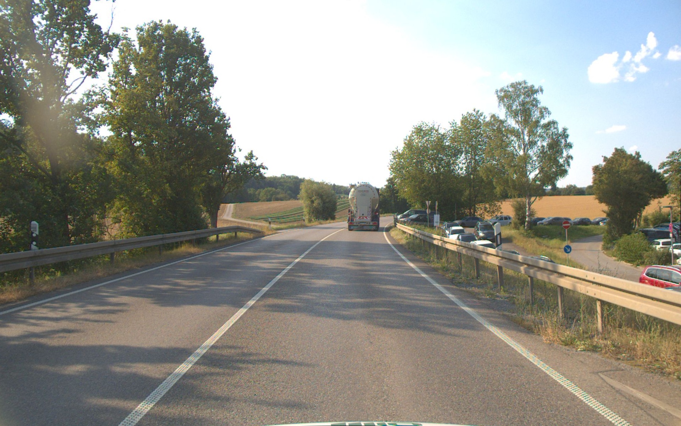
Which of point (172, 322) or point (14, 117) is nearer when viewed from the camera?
point (172, 322)

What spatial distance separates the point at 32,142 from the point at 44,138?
3.13 ft

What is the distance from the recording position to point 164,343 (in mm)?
6609

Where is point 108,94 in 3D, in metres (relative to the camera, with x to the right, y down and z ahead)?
(-10.51, -4.84, 25.36)

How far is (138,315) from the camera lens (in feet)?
27.5

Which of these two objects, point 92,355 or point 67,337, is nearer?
point 92,355

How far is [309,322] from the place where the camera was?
25.8ft

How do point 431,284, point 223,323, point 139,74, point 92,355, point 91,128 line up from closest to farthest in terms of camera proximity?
point 92,355
point 223,323
point 431,284
point 91,128
point 139,74

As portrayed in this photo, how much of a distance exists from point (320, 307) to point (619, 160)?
6136cm

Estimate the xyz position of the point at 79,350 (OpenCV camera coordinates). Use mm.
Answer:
(-2917, 1473, 6269)

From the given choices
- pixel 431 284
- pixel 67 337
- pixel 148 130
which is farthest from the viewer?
pixel 148 130

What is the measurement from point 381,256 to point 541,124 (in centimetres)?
4475

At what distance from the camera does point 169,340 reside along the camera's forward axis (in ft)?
22.1

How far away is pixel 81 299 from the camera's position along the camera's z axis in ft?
32.6

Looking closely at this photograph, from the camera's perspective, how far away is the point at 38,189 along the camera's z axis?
17.0 metres

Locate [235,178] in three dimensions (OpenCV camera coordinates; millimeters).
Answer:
(-11438, -3079, 59207)

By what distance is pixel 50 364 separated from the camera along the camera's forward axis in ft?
18.9

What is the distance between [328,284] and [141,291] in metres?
3.74

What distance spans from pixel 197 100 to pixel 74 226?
46.1 feet

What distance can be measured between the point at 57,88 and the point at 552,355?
18.7 meters

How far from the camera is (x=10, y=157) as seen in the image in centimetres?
1799

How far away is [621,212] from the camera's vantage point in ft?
182

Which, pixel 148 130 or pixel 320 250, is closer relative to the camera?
pixel 320 250
